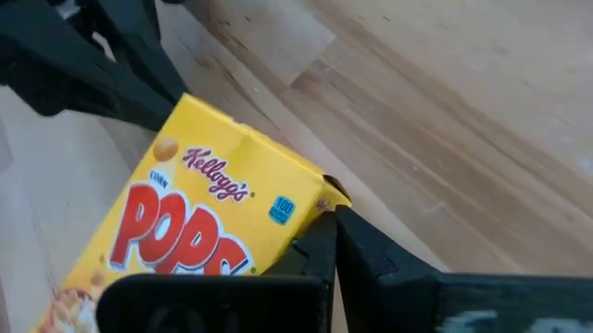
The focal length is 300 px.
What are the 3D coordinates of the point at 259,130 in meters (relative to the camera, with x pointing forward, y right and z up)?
(0.161, -0.022, 0.020)

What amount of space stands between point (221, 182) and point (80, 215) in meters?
0.17

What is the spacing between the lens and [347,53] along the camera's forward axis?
0.15m

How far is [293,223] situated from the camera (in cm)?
8.6

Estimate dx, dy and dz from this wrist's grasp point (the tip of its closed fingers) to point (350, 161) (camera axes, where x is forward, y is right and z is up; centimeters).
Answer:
(2.6, 1.2, 2.1)

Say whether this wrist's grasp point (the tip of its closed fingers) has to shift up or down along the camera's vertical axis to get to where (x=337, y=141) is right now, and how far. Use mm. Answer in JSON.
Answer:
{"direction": "up", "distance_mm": 31}

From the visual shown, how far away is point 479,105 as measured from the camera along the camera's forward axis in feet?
0.39

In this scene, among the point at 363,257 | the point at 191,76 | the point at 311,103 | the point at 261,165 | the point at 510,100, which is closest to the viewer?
the point at 363,257

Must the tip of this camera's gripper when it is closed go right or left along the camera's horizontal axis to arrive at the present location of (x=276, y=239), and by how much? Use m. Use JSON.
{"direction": "left", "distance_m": 0.018}

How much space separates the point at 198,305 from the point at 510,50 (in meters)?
0.14

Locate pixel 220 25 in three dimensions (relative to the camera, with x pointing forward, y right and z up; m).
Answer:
(0.197, -0.054, 0.094)

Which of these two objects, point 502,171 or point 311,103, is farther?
point 311,103

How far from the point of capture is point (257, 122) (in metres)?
0.16

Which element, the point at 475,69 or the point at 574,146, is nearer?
the point at 574,146

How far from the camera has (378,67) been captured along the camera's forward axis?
5.59 inches

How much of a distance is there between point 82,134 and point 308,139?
0.19 metres

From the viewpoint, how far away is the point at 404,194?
0.12 metres

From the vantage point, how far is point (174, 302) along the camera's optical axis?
0.04m

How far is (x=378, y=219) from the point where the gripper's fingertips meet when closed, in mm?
26

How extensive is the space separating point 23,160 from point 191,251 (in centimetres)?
26.5

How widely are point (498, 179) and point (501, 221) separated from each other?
15mm

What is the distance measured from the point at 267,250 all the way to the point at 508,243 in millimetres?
84

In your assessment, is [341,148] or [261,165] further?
[341,148]

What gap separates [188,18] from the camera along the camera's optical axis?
214mm

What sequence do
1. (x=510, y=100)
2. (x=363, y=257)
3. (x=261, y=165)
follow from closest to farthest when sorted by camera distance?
1. (x=363, y=257)
2. (x=261, y=165)
3. (x=510, y=100)

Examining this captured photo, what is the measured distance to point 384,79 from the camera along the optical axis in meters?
0.14

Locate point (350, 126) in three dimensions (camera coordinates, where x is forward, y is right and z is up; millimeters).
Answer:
(140, 23, 19)
